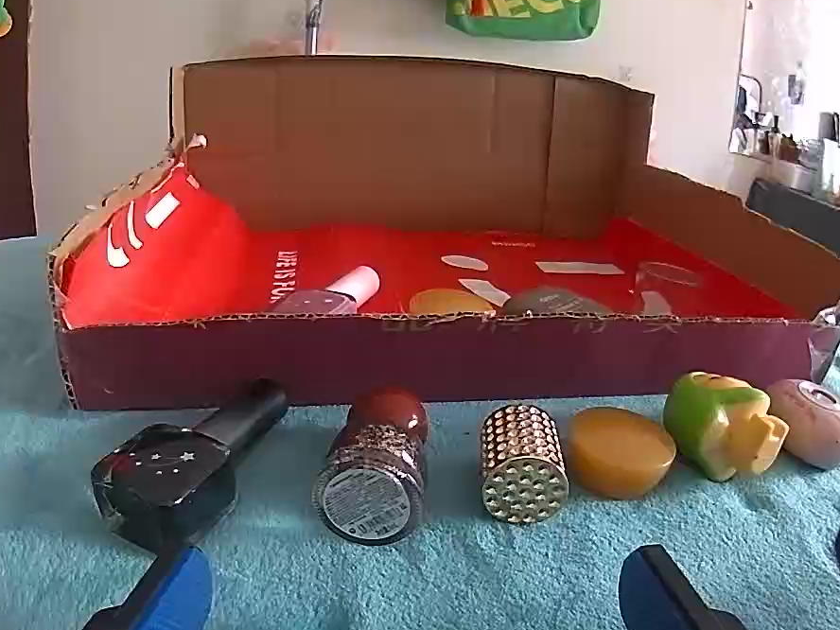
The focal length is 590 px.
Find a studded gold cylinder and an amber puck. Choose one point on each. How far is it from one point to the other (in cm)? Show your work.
Studded gold cylinder: at (523, 463), depth ≈ 15.9 cm
Amber puck: at (622, 452), depth ≈ 17.6 cm
Difference in the image plane ≈ 3.6 cm
Depth difference = 17.6 − 15.9 = 1.7 cm
Straight-line distance = √(difference in the image plane² + depth difference²) = √(3.6² + 1.7²) = 4.0 cm
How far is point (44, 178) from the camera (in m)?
1.149
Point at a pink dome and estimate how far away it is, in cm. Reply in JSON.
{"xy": [819, 424], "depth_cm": 19.1}
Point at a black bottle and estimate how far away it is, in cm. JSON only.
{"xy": [176, 476], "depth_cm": 14.8}
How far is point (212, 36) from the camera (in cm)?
104.4
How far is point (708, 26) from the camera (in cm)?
108.9
